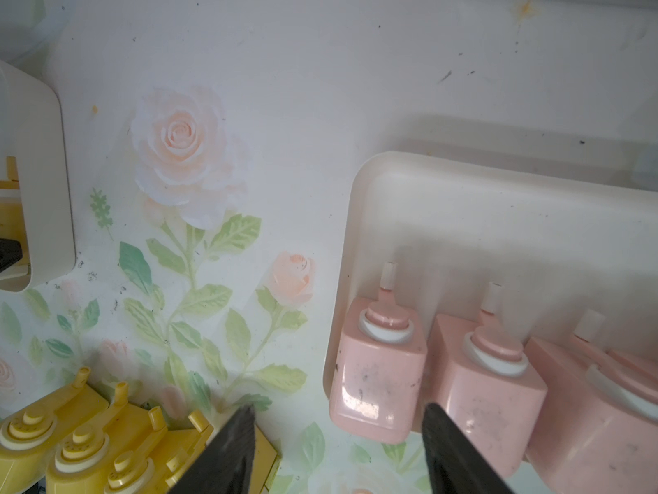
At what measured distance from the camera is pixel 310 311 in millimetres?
252

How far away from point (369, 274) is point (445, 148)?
10.8 centimetres

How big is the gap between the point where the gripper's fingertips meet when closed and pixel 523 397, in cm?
11.8

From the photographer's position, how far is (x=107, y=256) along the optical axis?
28.8 cm

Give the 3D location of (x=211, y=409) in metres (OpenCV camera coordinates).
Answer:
(-0.123, 0.161, 0.292)

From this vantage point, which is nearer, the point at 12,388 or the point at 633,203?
the point at 633,203

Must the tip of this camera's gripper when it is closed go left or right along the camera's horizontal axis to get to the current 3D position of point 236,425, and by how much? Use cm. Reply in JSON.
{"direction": "left", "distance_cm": 3.1}

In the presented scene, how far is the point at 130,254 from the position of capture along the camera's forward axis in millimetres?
282

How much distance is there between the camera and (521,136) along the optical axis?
0.651 feet

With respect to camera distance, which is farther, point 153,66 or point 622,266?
point 153,66

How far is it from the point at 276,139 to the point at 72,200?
0.727 ft

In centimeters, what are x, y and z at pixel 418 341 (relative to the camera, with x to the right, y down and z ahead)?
(5.6, 5.5, 16.8)

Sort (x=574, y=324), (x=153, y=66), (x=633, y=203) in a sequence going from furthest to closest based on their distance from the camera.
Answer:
(x=153, y=66) > (x=574, y=324) > (x=633, y=203)

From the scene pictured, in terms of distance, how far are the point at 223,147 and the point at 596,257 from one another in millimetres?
305

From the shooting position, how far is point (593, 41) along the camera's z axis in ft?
0.599

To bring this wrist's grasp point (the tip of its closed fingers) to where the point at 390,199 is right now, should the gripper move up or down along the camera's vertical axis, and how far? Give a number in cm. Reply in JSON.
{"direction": "up", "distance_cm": 8.9}

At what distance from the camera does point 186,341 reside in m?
0.284

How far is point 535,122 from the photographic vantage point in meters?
0.195

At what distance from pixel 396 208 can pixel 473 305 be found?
0.096m

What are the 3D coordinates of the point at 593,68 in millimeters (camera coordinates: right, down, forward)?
(178, -112, 184)

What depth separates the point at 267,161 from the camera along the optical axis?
239 mm

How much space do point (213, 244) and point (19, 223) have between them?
6.43 inches

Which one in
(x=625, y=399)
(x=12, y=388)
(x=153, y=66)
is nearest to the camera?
(x=625, y=399)

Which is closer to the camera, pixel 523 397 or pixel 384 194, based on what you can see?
pixel 523 397

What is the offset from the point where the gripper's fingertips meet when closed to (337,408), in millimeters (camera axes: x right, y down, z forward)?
(2, 42, 79)

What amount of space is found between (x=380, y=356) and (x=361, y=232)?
99 mm

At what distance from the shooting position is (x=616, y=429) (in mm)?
139
